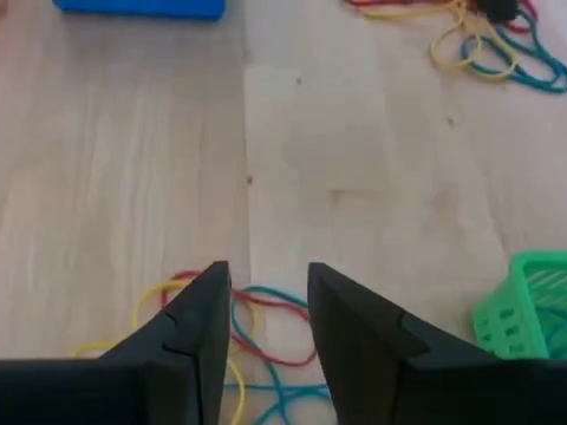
Say the move that gets the fingers lined up with the green basket located at 553,293. Answer: Right 5.2 inches and down 1.5 inches
From the camera, how far is the green basket located at 553,293? Answer: 6.7 inches
